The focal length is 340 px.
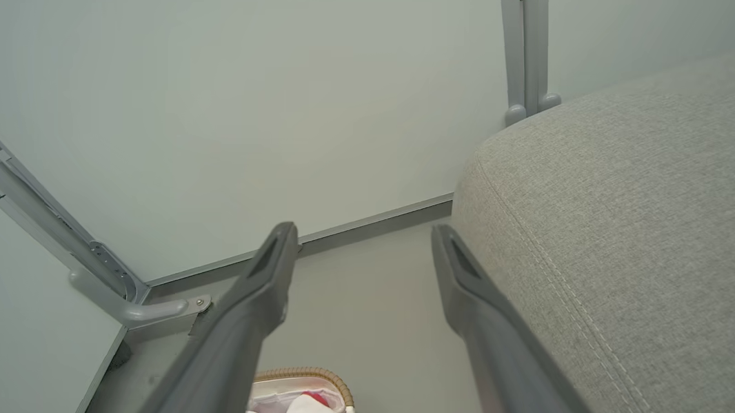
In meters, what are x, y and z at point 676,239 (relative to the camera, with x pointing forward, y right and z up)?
(0.211, 0.191, -0.020)

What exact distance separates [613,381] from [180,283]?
3.110ft

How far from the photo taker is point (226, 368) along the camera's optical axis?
0.06 m

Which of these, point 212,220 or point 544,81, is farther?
point 212,220

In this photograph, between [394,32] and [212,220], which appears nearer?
[394,32]

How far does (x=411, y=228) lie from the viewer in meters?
0.81

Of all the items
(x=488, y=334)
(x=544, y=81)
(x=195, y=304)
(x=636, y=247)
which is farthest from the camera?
(x=195, y=304)

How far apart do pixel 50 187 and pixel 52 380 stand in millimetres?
379

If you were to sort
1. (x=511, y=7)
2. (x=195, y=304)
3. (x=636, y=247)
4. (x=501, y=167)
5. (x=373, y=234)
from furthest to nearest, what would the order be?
(x=373, y=234) > (x=195, y=304) > (x=511, y=7) > (x=501, y=167) > (x=636, y=247)

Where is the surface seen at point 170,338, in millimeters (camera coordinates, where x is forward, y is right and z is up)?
(768, -463, -311)

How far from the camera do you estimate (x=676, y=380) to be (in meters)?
0.17

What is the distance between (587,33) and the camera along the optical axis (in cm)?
58.5

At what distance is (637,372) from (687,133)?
0.663 feet

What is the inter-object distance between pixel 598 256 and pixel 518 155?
0.14 m

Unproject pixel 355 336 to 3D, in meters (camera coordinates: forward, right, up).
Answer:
(0.631, -0.023, -0.244)

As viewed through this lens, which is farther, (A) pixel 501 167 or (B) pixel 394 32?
(B) pixel 394 32

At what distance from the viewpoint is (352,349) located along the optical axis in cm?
61.2

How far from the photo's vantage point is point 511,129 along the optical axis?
0.40m

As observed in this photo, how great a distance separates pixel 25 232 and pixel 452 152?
82.4cm

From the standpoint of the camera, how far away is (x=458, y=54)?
0.59m

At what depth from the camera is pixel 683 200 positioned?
0.742 feet

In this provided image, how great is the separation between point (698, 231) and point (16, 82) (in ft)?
2.96

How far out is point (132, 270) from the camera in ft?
2.64
